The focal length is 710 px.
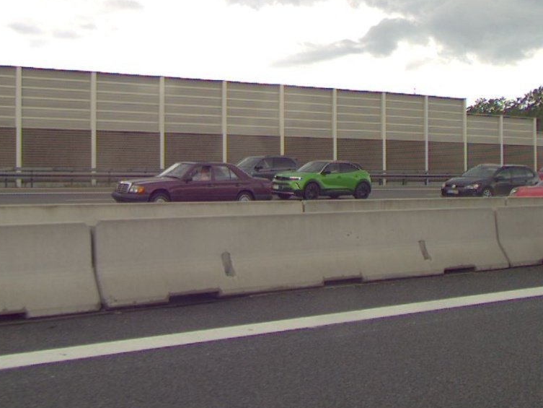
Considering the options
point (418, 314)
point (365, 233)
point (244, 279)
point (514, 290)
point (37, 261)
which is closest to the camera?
point (37, 261)

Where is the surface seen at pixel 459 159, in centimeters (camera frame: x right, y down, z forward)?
(1321, -316, 5266)

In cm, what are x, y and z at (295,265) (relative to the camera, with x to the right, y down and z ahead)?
(24, 65, 811)

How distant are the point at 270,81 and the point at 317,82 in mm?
3540

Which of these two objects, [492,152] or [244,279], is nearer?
[244,279]

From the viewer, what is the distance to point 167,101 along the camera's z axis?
39.5 metres

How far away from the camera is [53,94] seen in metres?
35.8

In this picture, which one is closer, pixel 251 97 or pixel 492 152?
pixel 251 97

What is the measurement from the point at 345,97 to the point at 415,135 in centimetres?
636

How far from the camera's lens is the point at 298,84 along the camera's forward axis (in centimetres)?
4433

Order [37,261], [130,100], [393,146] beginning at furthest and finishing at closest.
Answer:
[393,146], [130,100], [37,261]

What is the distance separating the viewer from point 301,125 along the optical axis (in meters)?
44.6

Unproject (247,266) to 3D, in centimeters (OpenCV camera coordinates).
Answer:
(-27, 64, 768)

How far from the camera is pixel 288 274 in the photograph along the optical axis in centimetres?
795

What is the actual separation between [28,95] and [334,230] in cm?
3012

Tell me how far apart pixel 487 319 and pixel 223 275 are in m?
2.54

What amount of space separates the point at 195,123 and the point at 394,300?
33947 millimetres

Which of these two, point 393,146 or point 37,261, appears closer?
point 37,261

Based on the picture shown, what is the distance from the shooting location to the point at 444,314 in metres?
7.04

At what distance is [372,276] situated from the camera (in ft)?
28.3

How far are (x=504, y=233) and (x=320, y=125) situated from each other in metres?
35.2

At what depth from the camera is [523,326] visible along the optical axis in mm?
7085

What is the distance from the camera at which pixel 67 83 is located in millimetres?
36115
